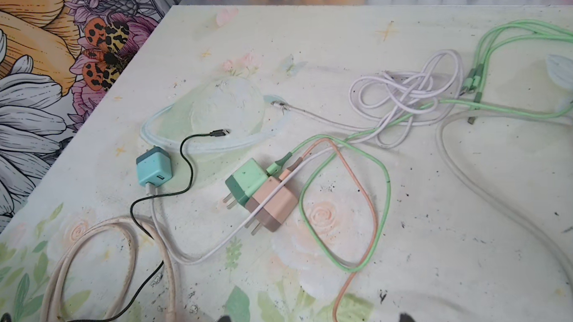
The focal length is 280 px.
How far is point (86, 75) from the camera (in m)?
0.58
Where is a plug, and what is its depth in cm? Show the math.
Position in the image: (153, 162)
Edges: (151, 148), (156, 185)
Apparent span = sqrt((156 - 151)^2 + (185 - 148)^2) = 37 px
True span: about 5.1 cm
Distance from the camera = focal length * true span / apparent span = 280 * 5.1 / 37 = 38.6 cm
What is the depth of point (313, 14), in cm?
47.0
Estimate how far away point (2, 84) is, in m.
0.48
